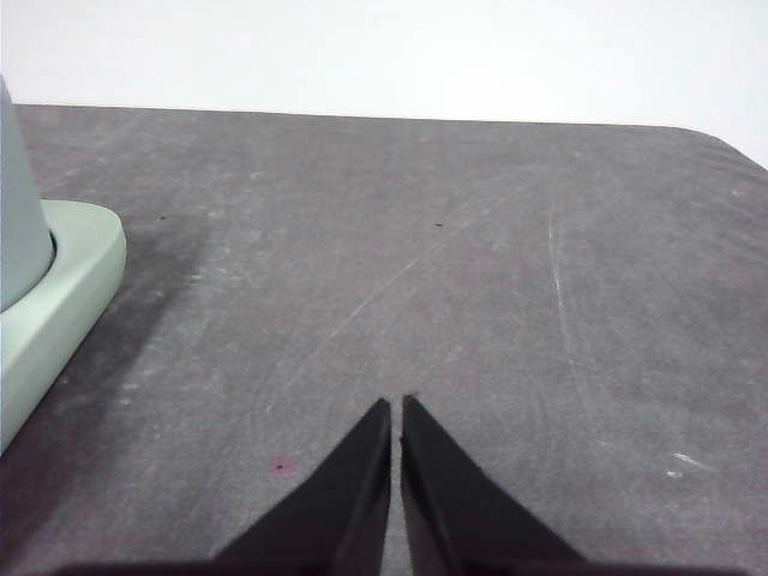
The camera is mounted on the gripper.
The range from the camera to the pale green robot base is 23.8 cm.
